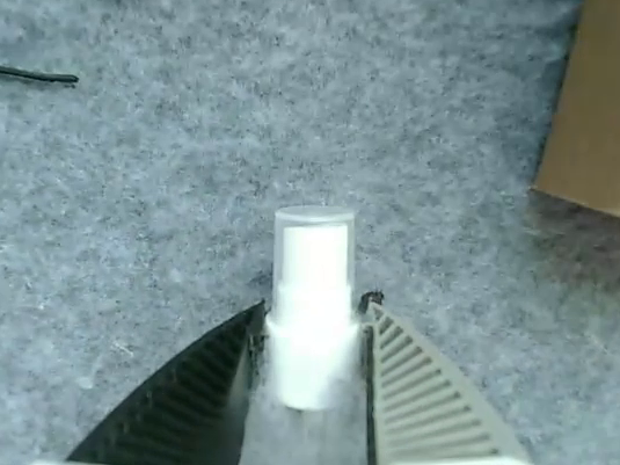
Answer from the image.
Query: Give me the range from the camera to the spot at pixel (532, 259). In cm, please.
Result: 13.7
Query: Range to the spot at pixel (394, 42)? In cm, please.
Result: 12.7
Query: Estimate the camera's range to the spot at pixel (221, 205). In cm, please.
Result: 13.6
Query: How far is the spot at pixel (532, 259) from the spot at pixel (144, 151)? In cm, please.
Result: 10.4
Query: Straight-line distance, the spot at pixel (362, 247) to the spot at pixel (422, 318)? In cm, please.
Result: 2.5
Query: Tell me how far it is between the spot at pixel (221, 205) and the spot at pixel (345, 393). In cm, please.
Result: 5.7
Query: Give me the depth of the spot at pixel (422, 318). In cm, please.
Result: 14.1
